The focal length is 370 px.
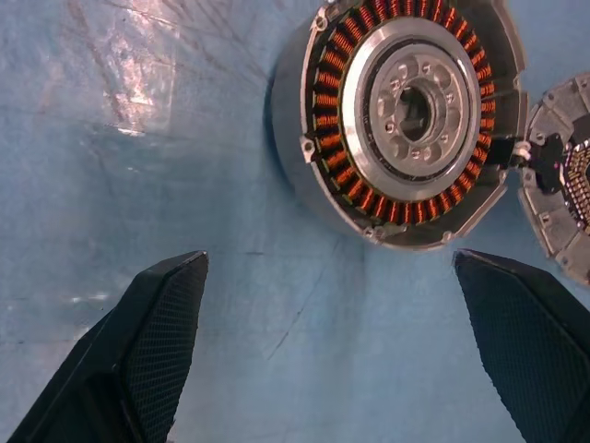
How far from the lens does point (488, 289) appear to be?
0.085 metres

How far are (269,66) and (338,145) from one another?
4.1 cm

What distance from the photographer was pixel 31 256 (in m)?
0.112

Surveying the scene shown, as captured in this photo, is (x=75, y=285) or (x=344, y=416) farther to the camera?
(x=344, y=416)

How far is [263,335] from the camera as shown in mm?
148

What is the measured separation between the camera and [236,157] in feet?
0.430

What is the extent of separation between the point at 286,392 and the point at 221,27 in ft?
0.474

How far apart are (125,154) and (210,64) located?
0.041m

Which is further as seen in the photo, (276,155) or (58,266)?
(276,155)

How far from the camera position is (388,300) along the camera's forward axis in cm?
17.0

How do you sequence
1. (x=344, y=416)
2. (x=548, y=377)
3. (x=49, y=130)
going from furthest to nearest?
1. (x=344, y=416)
2. (x=49, y=130)
3. (x=548, y=377)

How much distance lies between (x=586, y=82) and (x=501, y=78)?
1.60 inches

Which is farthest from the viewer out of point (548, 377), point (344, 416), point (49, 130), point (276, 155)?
point (344, 416)

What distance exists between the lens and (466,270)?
0.312 ft

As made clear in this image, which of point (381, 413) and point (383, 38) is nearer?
point (383, 38)

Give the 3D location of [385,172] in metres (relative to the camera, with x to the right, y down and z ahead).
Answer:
(0.033, -0.017, 0.124)

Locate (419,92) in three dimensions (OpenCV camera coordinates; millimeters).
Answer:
(45, -45, 125)

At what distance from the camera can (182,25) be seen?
117 mm

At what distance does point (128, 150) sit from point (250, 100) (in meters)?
0.045

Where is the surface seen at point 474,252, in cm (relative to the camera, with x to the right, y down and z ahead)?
(4.8, 0.8, 9.4)

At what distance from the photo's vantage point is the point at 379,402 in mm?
178

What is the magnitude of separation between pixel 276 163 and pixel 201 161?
0.091ft

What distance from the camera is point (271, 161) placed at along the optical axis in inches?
5.38
